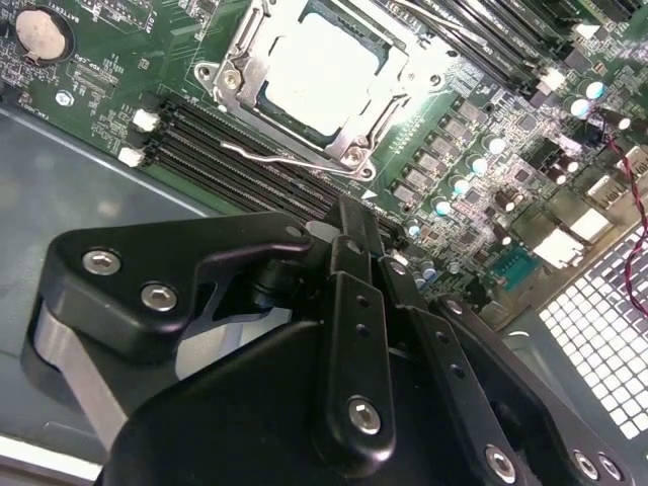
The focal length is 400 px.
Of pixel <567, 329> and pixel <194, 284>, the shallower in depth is pixel <194, 284>.
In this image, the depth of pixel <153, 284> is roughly 73 millimetres.
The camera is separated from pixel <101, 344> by 68 millimetres.
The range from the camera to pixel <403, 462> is 65 millimetres.
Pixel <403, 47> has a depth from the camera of 182 millimetres.
